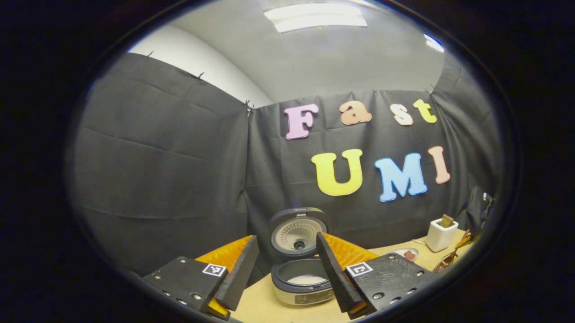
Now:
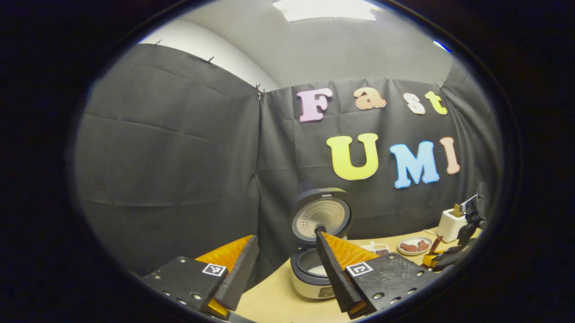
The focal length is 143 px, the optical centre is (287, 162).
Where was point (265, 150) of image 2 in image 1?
[253, 166]
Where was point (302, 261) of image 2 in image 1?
[280, 273]
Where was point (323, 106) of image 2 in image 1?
[309, 123]
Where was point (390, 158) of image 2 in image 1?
[375, 172]
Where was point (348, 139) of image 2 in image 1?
[333, 156]
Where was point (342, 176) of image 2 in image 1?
[326, 193]
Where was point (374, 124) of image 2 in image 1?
[359, 139]
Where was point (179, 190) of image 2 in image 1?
[172, 205]
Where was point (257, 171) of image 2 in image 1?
[246, 188]
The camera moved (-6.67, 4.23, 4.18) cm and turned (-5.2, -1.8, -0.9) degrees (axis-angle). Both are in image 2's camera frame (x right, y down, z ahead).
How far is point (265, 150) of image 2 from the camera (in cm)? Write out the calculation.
Match in image 1: (253, 166)
Lens distortion: small
Corrected for the turn = (253, 166) rotated by (5.2, 1.8, 0.9) degrees = (258, 153)
Shift in x = 258 - 265 = -7 px, too small to triangulate
Depth by eye ≈ 109.2 cm
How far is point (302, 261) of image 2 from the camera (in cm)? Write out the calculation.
Match in image 1: (280, 273)
Lens distortion: too large to triangulate
Depth by eye ≈ 37.4 cm
